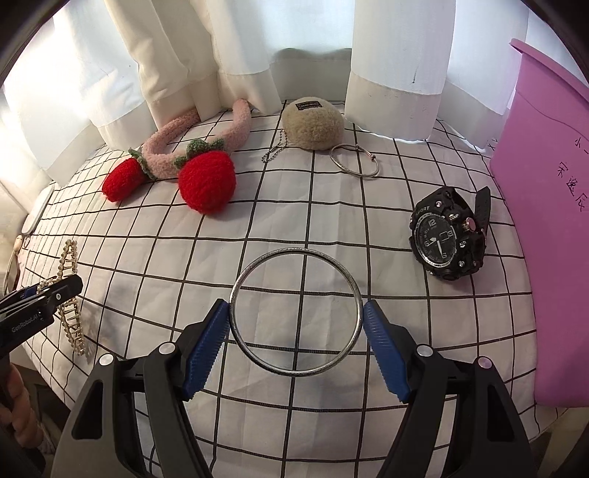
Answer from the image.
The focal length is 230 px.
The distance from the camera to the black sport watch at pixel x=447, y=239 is 12.6 cm.
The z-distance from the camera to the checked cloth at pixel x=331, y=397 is 12.0 cm.
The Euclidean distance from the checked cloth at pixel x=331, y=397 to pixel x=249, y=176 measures 20.1 cm.
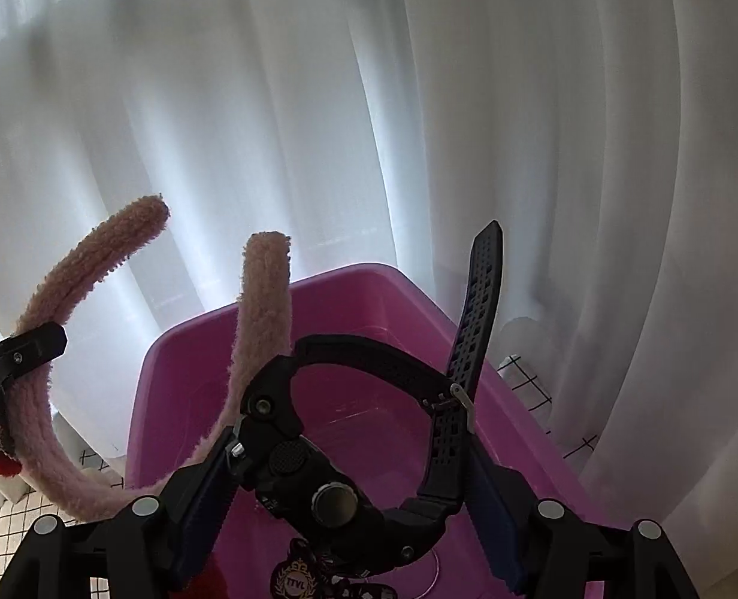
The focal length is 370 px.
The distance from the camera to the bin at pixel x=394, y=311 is 35.4 cm.
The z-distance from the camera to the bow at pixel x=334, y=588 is 24.1 cm.
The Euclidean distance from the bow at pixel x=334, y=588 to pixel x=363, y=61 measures 45.3 cm.
